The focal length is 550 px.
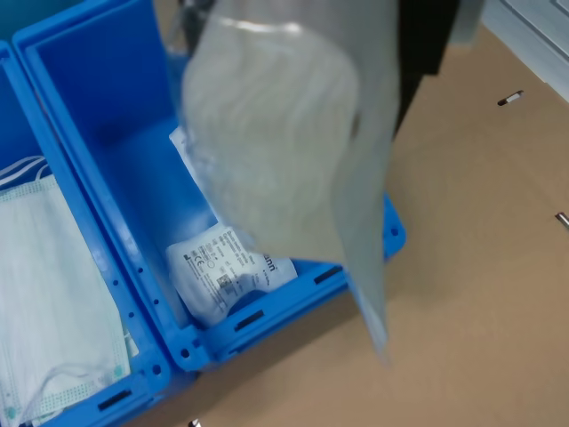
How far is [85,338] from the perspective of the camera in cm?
38.9

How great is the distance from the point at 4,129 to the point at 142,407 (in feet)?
0.744

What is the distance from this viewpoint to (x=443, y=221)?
0.437 meters

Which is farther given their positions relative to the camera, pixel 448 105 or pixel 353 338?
pixel 448 105

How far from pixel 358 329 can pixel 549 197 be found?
188mm

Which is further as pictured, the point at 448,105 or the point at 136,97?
the point at 448,105

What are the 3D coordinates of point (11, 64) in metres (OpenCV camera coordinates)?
(-0.178, -0.096, 0.358)

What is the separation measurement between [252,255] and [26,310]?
0.167 meters

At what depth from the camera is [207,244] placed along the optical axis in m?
0.392

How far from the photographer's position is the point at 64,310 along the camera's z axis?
0.397 metres

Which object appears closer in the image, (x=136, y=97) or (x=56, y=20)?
(x=56, y=20)

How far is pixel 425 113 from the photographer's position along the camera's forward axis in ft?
1.602

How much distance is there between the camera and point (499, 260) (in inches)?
16.46

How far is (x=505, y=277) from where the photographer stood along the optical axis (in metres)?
0.411

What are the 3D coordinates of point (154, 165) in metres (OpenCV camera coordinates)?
(-0.108, -0.038, 0.450)

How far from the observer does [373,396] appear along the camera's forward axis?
37.9 centimetres

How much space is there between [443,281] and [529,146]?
146mm
